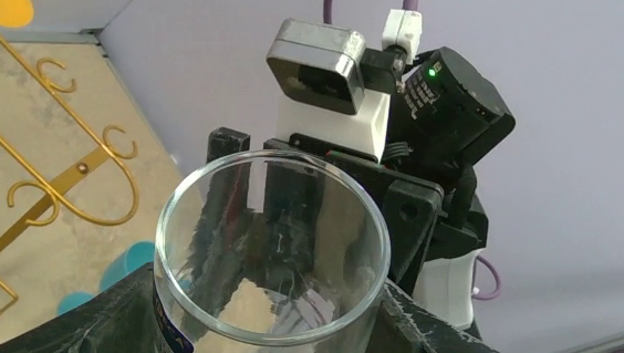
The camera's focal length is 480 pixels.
Comparing point 594,188 and point 290,24, the more distant object is point 594,188.
Comparing point 16,165 and point 486,137, the more distant object is point 16,165.
Comparing point 270,158 and point 148,135, the more distant object is point 148,135.
The distance from point 290,24 to point 270,158 is 11.3 centimeters.
